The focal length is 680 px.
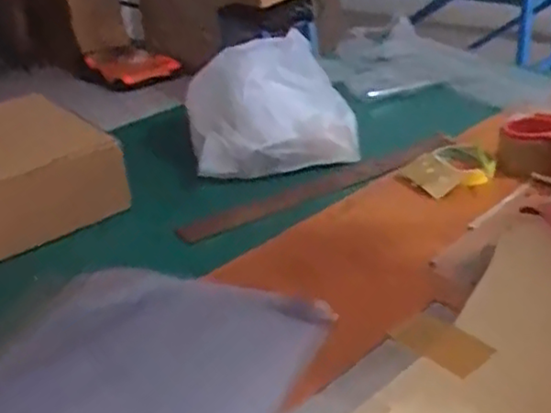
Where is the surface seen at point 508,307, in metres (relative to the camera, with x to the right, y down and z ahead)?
(0.220, 0.095, 0.633)

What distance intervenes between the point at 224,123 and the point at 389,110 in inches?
14.74

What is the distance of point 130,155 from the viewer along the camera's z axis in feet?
3.520

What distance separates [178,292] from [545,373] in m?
0.399

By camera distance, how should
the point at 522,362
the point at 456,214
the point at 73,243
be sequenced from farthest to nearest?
the point at 73,243 → the point at 456,214 → the point at 522,362

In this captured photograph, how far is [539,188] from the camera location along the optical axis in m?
0.880

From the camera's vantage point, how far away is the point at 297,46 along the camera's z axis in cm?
108.0

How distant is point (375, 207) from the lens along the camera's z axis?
34.21 inches

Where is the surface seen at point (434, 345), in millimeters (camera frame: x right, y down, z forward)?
(148, 130, 630)

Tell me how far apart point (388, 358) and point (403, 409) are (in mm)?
66

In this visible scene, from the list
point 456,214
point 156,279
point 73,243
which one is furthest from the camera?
point 73,243

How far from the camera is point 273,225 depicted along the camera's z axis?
90.5cm

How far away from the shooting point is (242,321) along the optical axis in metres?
0.742

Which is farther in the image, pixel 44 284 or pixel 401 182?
pixel 44 284

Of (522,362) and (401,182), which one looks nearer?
(522,362)

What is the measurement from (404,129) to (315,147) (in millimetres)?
315

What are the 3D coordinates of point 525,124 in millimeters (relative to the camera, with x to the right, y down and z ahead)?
(343, -112, 917)

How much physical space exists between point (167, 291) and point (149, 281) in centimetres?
2.2

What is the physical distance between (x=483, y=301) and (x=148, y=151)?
0.648m

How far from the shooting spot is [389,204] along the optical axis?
34.23 inches

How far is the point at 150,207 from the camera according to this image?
1.062 m

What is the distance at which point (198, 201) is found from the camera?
1.014 metres
